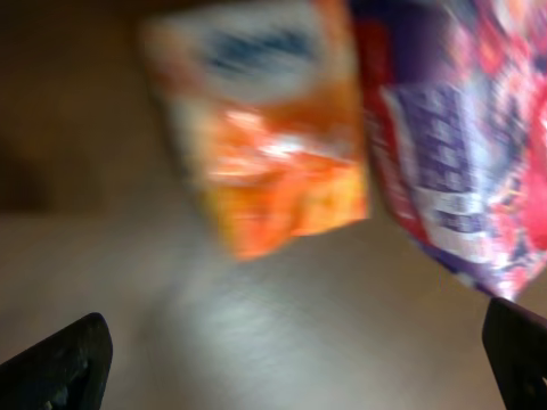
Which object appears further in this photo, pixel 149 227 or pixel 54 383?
pixel 149 227

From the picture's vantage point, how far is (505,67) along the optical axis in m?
0.096

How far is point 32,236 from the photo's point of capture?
116mm

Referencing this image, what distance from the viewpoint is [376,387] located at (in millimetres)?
215

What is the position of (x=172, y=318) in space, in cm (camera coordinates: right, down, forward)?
(-3.9, 4.4, 14.5)

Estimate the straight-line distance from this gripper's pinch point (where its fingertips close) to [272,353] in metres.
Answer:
0.084

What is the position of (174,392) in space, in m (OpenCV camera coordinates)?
(-0.041, 0.079, 0.156)

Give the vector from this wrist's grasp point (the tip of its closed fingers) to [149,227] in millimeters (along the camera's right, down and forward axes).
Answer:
(-46, -27, 35)

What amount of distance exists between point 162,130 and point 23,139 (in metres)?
0.038

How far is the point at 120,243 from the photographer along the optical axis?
0.127m

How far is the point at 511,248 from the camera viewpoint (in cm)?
12.5

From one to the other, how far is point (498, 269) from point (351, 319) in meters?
0.080

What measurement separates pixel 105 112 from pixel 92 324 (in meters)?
0.061

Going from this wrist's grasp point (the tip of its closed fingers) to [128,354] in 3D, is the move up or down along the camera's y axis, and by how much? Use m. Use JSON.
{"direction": "down", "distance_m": 0.022}

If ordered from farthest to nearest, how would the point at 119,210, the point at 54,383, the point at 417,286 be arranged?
the point at 417,286
the point at 119,210
the point at 54,383

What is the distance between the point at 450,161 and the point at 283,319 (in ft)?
0.331

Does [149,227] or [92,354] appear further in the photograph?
[149,227]

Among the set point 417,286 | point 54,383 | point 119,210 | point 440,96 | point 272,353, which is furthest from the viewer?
point 417,286

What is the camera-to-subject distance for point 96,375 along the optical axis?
9.1 cm

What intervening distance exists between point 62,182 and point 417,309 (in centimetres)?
18.6

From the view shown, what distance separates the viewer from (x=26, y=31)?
0.327 ft

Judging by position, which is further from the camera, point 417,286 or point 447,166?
point 417,286

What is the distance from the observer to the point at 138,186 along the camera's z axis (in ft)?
0.407

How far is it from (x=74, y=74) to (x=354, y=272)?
139 millimetres

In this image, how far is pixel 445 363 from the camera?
238mm

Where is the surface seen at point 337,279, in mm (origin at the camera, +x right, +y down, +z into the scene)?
(31, 35, 175)

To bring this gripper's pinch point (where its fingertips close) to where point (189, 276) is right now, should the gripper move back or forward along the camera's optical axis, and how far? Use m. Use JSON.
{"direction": "forward", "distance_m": 0.047}
